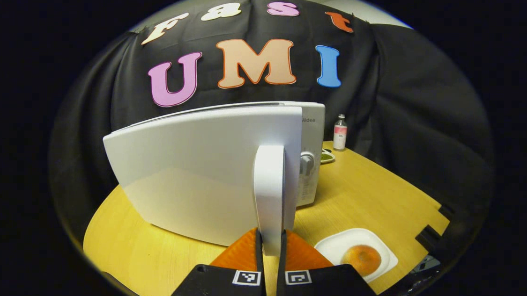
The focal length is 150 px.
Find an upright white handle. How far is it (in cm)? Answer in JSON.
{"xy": [270, 192], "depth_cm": 9.7}
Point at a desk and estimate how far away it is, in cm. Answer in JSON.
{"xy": [374, 201], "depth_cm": 31.5}
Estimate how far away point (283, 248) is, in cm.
10.0
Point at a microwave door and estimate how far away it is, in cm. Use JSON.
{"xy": [201, 169], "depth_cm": 13.0}
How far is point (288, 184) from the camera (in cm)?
12.8
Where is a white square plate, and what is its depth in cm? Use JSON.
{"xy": [337, 244], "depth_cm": 22.4}
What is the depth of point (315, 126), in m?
0.222
